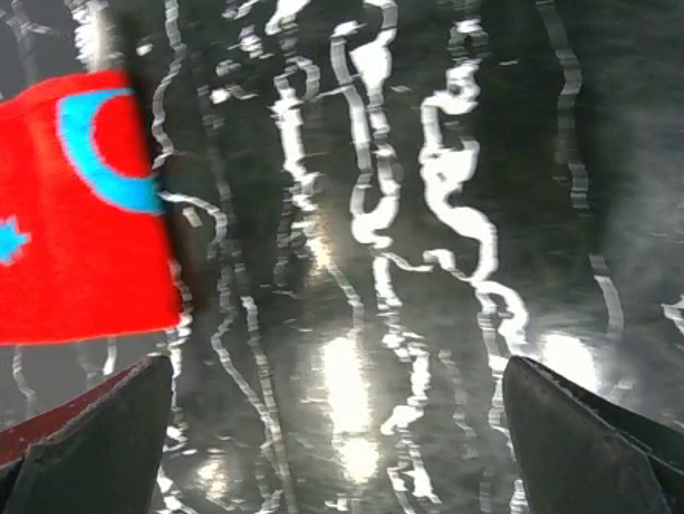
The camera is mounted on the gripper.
how far do I still have to push forward to be even with the red towel @ (2,225)
Round it. Write numbers in words.
Seven inches
Check whether the red towel @ (2,225) lies right of the TCP. Return a boolean.
False
